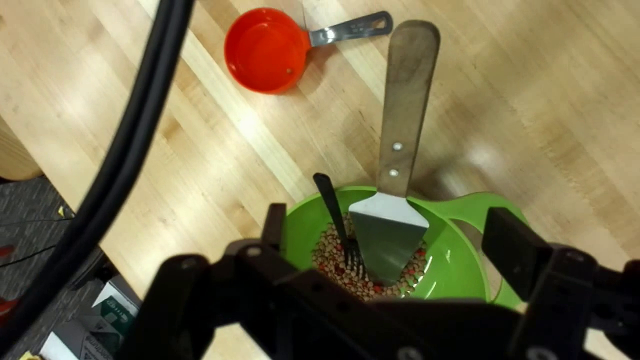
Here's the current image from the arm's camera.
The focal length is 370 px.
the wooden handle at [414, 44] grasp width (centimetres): 2.5
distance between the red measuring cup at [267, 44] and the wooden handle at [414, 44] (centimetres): 20.0
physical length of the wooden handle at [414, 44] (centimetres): 11.5
